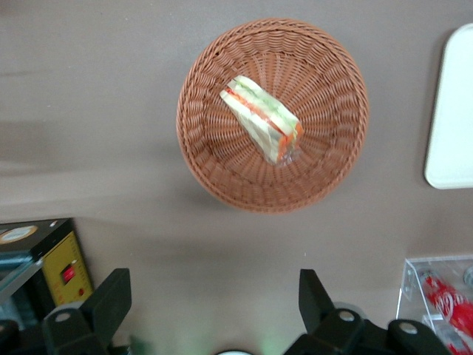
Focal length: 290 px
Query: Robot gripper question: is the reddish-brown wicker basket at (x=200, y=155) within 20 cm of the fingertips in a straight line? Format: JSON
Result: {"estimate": false}
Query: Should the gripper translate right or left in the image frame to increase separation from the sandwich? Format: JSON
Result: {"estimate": "left"}
